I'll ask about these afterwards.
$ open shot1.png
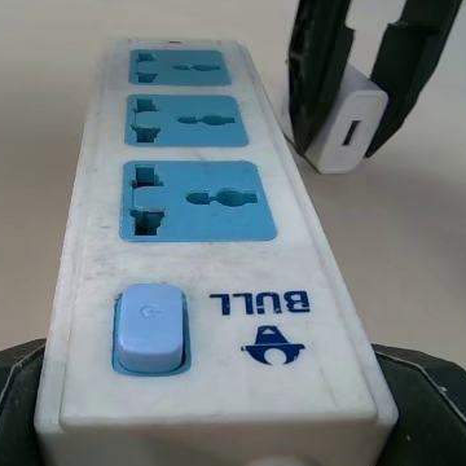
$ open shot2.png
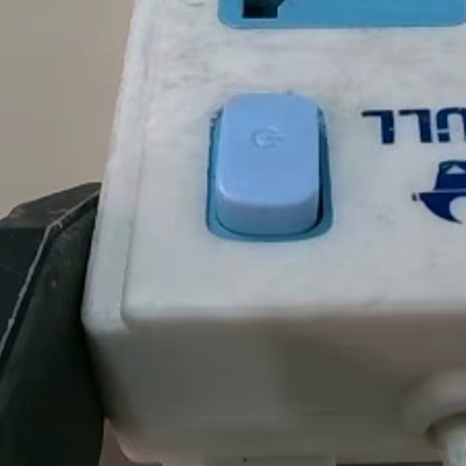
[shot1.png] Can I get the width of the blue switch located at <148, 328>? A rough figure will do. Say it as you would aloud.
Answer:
one centimetre
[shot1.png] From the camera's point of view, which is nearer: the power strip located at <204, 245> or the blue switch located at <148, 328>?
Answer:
the blue switch
